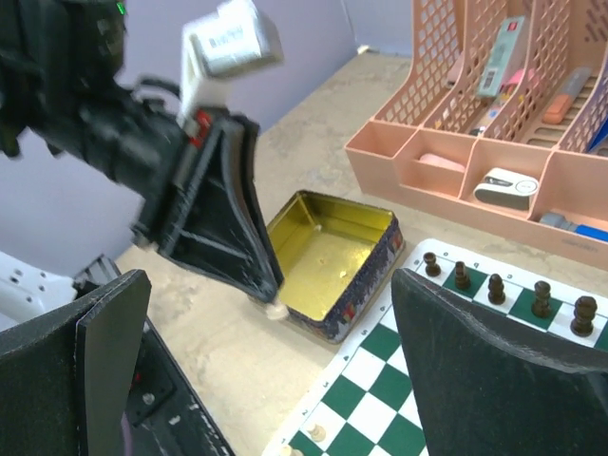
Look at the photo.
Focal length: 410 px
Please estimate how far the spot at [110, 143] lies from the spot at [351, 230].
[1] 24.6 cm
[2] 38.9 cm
[2] 38.9 cm
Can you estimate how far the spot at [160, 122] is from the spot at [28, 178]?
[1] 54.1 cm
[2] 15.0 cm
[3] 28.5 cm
[1] 54.1 cm
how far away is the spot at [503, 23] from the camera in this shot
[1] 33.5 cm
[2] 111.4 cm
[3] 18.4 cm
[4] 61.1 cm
[4] 61.1 cm
